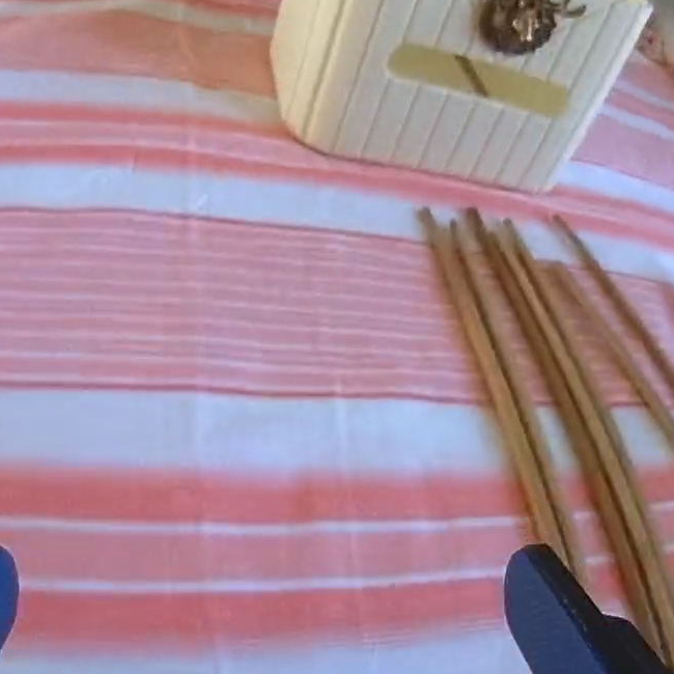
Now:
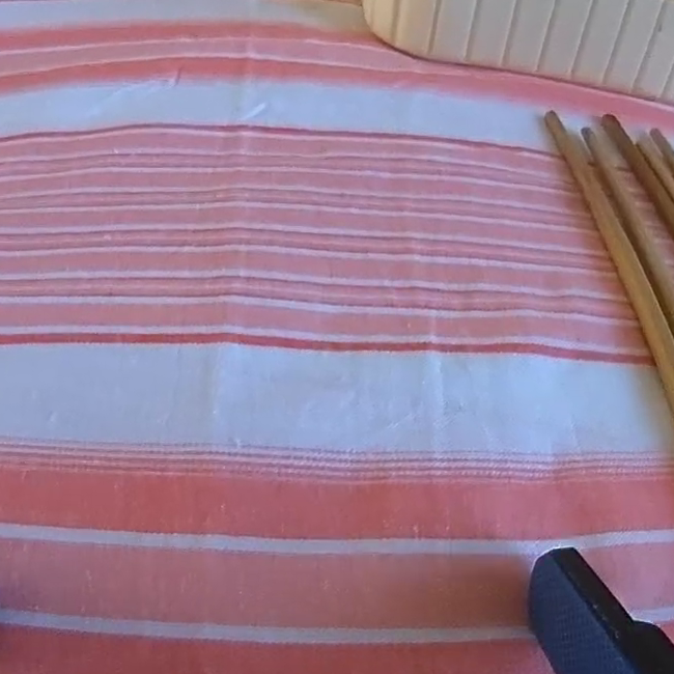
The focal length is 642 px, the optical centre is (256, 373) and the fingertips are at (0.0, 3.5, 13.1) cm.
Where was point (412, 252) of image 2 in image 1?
[321, 325]
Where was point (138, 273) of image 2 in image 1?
[124, 335]
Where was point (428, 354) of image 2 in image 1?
[335, 399]
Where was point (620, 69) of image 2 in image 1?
[485, 166]
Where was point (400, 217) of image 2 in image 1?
[311, 296]
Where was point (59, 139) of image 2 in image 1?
[44, 214]
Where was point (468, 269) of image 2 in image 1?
[361, 337]
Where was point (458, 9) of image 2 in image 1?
[360, 119]
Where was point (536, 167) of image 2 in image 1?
[411, 255]
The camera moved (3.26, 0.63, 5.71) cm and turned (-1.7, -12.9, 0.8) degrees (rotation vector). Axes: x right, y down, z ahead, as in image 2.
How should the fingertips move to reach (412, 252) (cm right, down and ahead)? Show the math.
In image 1: (321, 325)
Lens distortion: too large to triangulate
Depth ≈ 15.6 cm
Right of the camera = (x - centre x) · depth / focal length = (412 - 256) · 15.6 / 642 = 3.8 cm
Down from the camera = (y - centre y) · depth / focal length = (252 - 373) · 15.6 / 642 = -2.9 cm
From the fingertips = (right, down, depth) - fingertips = (3.8, -2.9, 15.6) - (0.0, 3.5, 13.1) = (3.8, -6.4, 2.5) cm
Would closing now pinch that exact spot? no
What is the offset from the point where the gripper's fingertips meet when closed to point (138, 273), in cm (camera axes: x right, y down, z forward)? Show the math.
In image 1: (124, 335)
Lens distortion: small
Without the rotation = (124, 335) rotated by (1.7, 12.9, -0.8) degrees = (270, 318)
Disparity in x = 270 - 138 = 132 px
Pixels from centre = 270 - 256 = 14 px
Depth = (focal length · move right - pixels from centre · move ahead) / disparity = (642 · 3.26 - 14 · 5.71) / 132 = (2092.92 - 79.94) / 132 = 2012.98 / 132 = 15.2 cm
Right of the camera = (x - centre x) · depth / focal length = (138 - 256) · 15.2 / 642 = -2.8 cm
Down from the camera = (y - centre y) · depth / focal length = (273 - 373) · 15.2 / 642 = -2.4 cm
From the fingertips = (right, down, depth) - fingertips = (-2.8, -2.4, 15.2) - (0.0, 3.5, 13.1) = (-2.8, -5.9, 2.1) cm
Would closing now pinch that exact spot? no
